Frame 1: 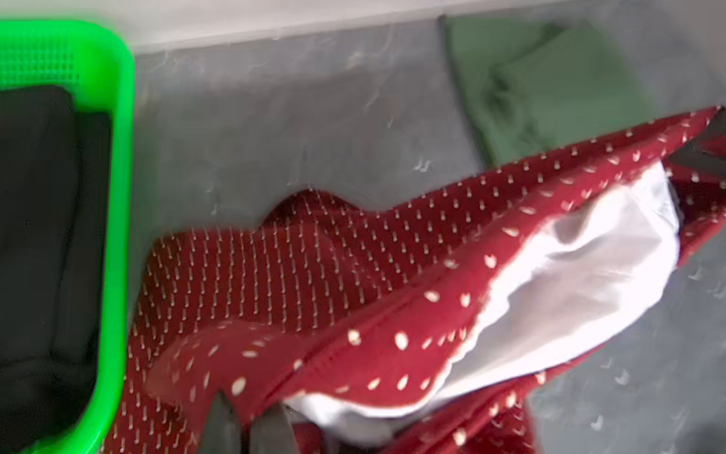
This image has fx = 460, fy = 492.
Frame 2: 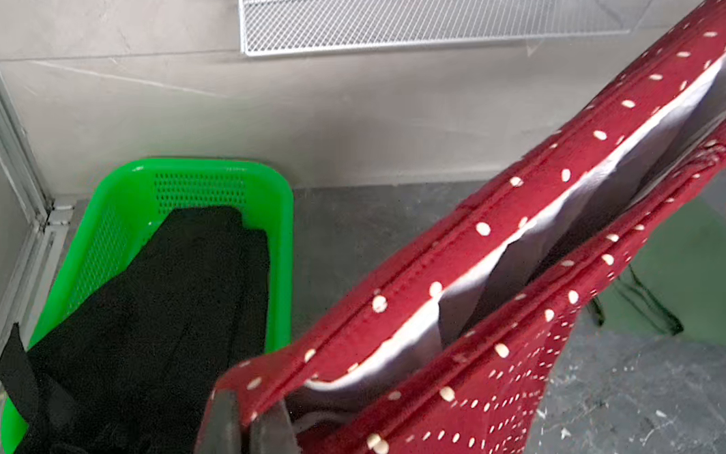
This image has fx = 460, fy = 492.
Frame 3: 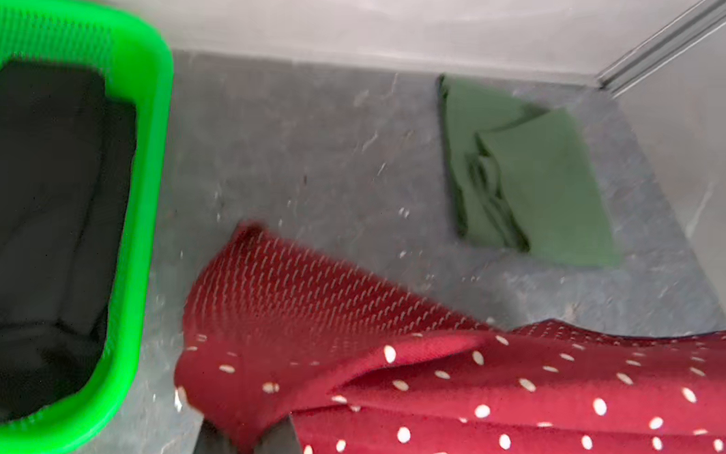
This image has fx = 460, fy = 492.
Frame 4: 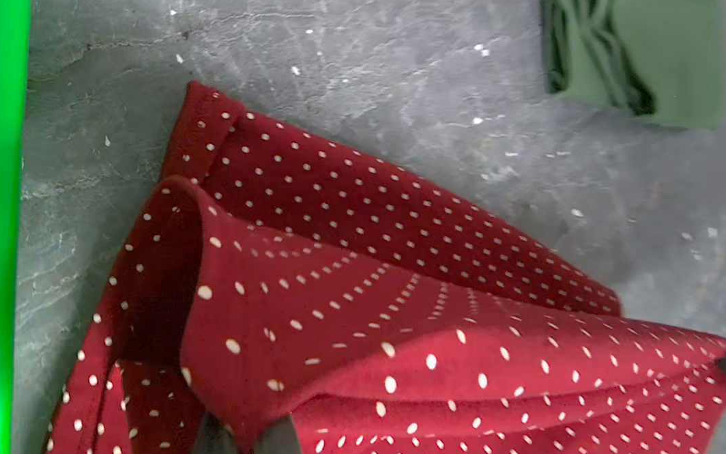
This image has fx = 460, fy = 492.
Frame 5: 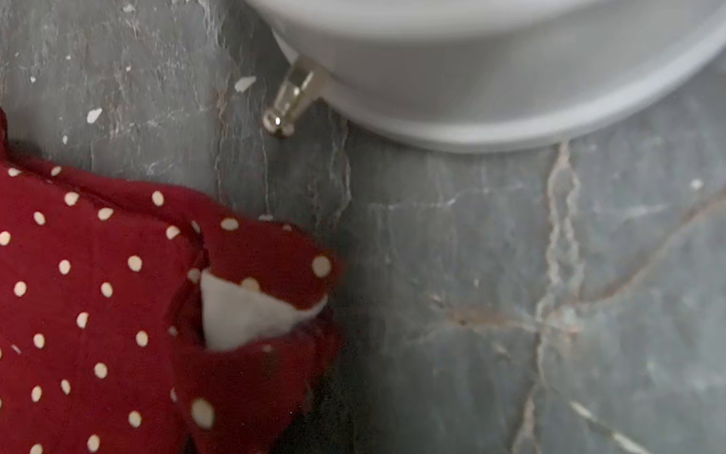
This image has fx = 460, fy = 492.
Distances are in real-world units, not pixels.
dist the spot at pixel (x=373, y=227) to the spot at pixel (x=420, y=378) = 0.028 m
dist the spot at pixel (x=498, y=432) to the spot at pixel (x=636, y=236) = 0.039 m
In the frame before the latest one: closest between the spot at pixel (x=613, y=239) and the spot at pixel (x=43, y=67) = the spot at pixel (x=43, y=67)
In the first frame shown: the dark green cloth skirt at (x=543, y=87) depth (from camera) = 0.618 m
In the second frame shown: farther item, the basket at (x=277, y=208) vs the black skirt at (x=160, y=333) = the basket
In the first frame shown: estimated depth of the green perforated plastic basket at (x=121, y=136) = 0.353 m
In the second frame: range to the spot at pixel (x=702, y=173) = 0.155 m
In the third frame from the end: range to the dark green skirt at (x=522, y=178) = 0.697 m
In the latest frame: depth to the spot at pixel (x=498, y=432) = 0.094 m
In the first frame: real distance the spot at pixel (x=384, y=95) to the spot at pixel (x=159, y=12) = 0.296 m
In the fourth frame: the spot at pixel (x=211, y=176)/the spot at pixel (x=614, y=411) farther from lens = the spot at pixel (x=614, y=411)
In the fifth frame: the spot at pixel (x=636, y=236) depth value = 0.089 m
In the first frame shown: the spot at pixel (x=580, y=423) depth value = 0.480 m
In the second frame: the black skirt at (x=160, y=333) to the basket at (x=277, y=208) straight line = 0.209 m
